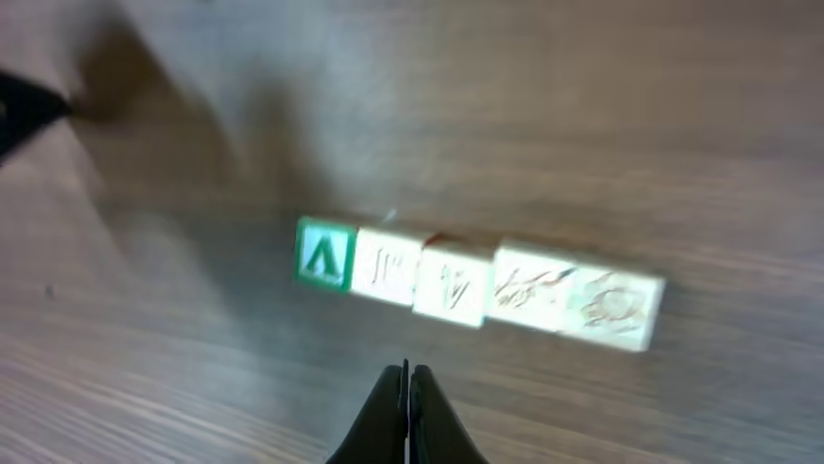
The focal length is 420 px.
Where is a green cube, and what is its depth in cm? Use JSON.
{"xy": [325, 250], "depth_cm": 18.9}
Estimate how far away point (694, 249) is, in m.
0.172
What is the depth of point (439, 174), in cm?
19.9
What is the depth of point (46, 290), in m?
0.292
